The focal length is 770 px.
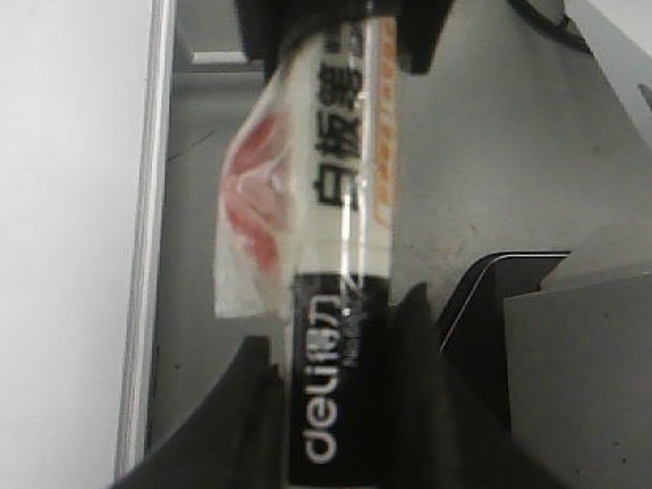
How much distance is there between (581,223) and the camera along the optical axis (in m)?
1.160

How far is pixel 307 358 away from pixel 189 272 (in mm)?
1075

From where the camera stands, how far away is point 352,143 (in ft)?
0.367

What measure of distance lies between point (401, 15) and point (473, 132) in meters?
1.124

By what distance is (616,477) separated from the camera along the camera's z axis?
0.659 m

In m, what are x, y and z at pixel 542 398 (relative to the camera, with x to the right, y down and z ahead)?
(0.224, 0.159, 0.809)

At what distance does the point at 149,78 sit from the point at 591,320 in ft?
1.508

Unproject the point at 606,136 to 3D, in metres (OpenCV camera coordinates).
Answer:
(0.436, -0.167, 1.197)

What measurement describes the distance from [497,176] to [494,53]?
0.214 meters

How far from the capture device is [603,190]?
1173 millimetres

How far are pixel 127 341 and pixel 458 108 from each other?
2.952 feet

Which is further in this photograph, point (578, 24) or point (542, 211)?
point (542, 211)

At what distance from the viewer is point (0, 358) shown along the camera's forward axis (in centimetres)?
36.4

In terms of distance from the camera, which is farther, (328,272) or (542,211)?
(542,211)

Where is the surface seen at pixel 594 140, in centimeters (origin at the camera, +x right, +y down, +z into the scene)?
(41.6, -16.2, 119.7)

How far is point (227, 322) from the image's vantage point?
1.145 m

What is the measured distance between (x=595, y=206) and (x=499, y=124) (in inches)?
7.64

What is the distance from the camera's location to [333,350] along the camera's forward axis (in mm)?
110

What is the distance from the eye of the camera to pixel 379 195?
113mm

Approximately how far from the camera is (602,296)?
2.280ft

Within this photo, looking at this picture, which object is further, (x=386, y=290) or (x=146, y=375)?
(x=146, y=375)

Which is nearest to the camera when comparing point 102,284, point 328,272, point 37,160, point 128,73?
point 328,272

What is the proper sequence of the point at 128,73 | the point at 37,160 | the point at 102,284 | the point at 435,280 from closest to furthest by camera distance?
the point at 37,160 → the point at 102,284 → the point at 128,73 → the point at 435,280
